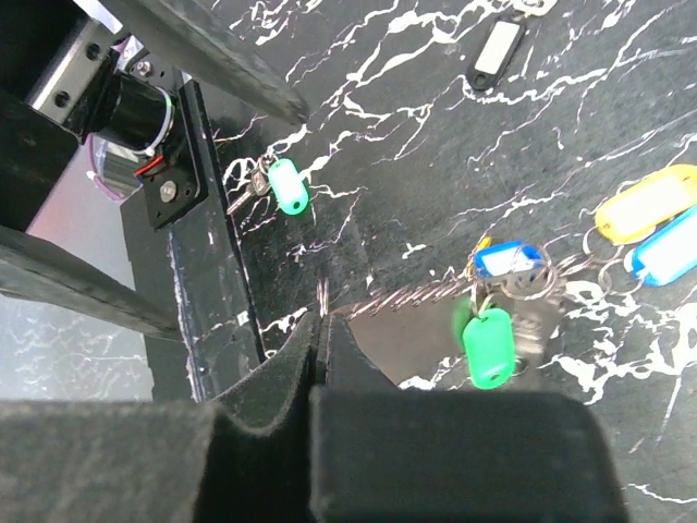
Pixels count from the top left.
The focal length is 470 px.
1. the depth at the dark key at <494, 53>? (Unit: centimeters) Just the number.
28.1
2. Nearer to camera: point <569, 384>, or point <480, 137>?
point <569, 384>
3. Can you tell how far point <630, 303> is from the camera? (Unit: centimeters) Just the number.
22.6
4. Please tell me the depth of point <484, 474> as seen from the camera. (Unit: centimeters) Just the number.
3.0
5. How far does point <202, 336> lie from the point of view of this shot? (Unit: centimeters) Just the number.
38.0
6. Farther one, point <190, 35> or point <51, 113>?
point <51, 113>
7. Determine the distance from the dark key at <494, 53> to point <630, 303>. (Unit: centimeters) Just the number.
16.1
